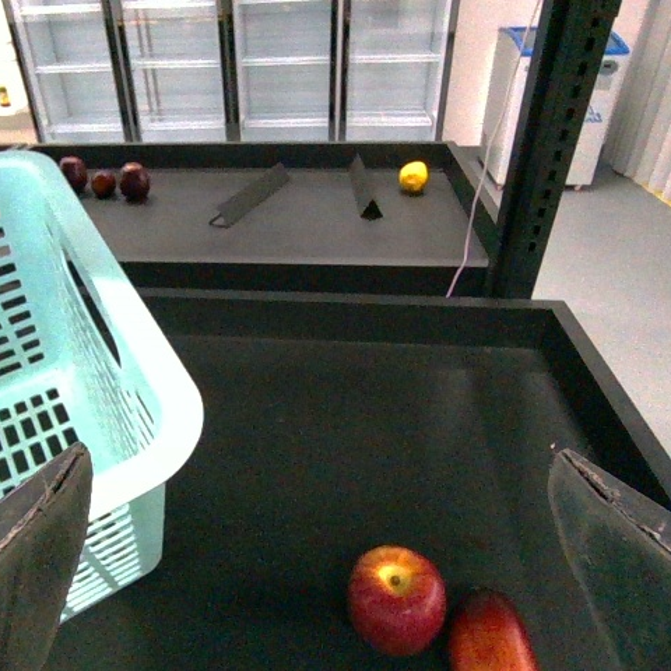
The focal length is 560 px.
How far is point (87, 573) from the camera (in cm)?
29.1
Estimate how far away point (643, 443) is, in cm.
57.4
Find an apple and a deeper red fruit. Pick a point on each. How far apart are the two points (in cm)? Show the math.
Apple: pixel (394, 599), depth ≈ 44.5 cm
Deeper red fruit: pixel (491, 635), depth ≈ 42.8 cm
Difference across the image ≈ 7.5 cm
Depth difference = 44.5 − 42.8 = 1.7 cm
Distance = √(difference across the image² + depth difference²) = √(7.5² + 1.7²) = 7.7 cm
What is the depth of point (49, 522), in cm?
8.2
